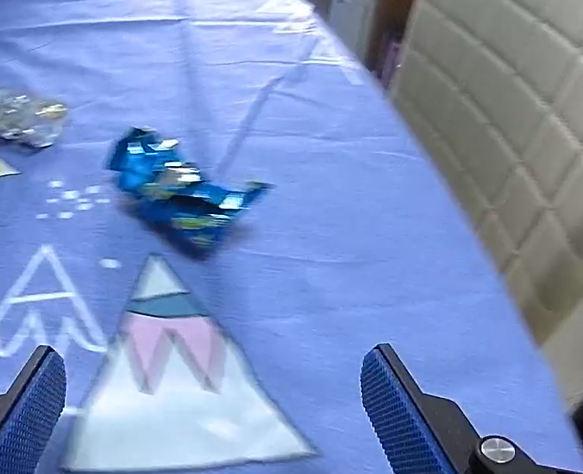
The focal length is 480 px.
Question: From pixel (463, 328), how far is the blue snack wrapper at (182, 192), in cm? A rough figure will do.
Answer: 14 cm

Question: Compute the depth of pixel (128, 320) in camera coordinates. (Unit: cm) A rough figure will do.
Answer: 19 cm

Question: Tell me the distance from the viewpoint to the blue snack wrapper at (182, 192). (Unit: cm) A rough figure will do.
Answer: 21 cm

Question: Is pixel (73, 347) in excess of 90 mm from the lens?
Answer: Yes

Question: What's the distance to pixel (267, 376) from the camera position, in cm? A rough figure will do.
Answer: 18 cm

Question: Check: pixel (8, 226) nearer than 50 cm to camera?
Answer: Yes

